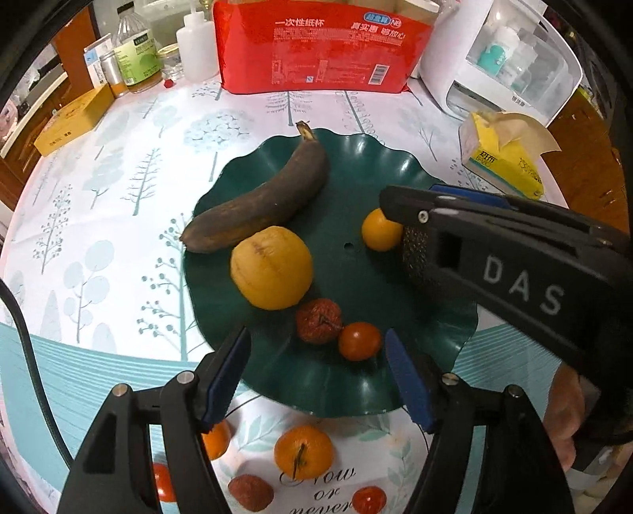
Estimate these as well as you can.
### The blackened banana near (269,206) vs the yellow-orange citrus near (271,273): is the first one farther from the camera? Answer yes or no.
Yes

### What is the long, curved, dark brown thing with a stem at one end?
an overripe banana

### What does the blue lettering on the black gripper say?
The lettering is white; it says DAS

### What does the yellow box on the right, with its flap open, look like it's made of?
cardboard or paperboard

